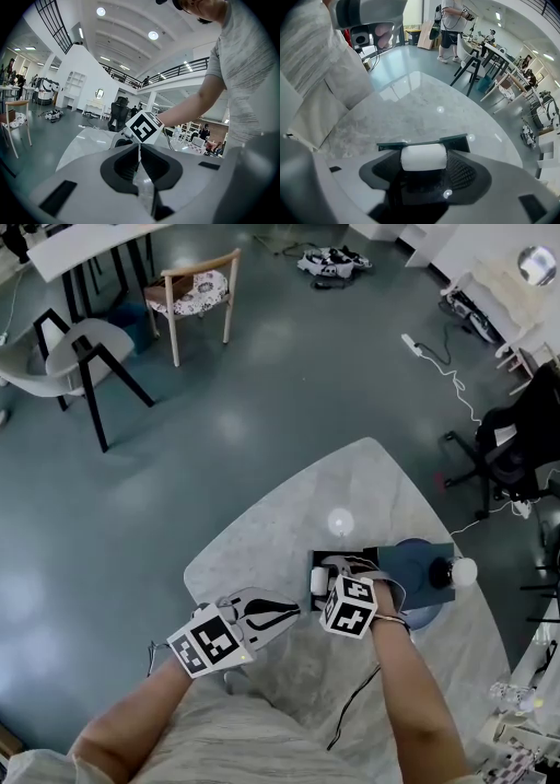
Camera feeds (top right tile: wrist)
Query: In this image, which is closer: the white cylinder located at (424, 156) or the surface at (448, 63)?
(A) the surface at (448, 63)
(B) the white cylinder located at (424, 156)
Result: B
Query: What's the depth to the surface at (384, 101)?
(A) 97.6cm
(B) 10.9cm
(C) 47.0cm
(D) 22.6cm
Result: D
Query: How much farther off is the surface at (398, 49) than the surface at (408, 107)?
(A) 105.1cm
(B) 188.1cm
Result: B
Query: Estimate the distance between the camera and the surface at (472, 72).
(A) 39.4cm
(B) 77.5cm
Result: B
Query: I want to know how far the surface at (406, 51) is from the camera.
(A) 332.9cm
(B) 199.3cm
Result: B
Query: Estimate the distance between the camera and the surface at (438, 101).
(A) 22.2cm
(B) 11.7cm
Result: A
